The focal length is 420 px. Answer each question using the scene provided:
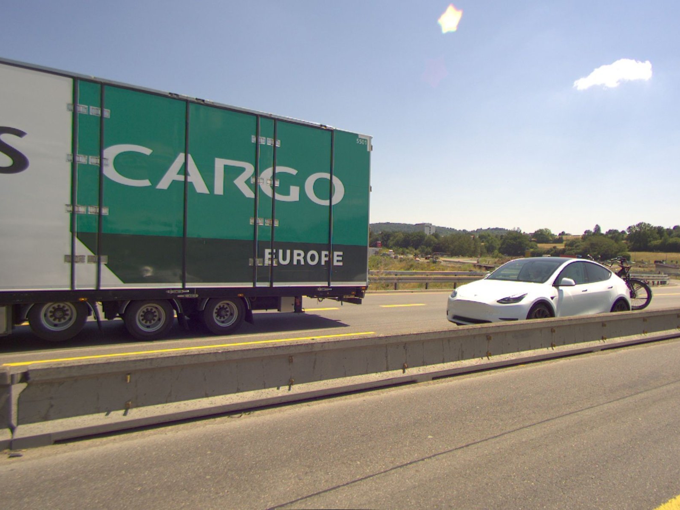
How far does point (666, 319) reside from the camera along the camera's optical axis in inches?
348

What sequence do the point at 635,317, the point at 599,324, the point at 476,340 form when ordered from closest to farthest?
1. the point at 476,340
2. the point at 599,324
3. the point at 635,317

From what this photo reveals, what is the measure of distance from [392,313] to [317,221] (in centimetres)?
339

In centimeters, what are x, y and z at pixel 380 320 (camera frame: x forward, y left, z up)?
(969, -93, -145)

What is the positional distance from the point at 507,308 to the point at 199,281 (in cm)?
568

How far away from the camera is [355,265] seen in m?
9.26

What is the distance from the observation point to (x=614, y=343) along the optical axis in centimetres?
752

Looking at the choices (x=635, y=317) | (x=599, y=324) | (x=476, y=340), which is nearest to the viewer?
(x=476, y=340)

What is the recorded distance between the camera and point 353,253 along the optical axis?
30.1ft

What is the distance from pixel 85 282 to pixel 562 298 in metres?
8.64

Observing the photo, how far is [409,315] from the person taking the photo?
1036 cm

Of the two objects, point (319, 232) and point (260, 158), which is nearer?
point (260, 158)

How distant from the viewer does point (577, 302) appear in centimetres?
863

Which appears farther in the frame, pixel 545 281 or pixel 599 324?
pixel 545 281

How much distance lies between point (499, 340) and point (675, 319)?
19.2ft

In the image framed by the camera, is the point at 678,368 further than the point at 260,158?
No

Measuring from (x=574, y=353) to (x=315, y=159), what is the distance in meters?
5.78

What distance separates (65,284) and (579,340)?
326 inches

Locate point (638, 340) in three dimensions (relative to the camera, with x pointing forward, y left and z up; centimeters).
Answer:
(792, -560, -154)

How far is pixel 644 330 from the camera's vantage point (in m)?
8.23

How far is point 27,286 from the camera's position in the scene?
6285 millimetres

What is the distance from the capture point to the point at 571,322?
7.02 meters

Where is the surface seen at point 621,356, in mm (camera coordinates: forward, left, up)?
(6499, -4331, -1504)
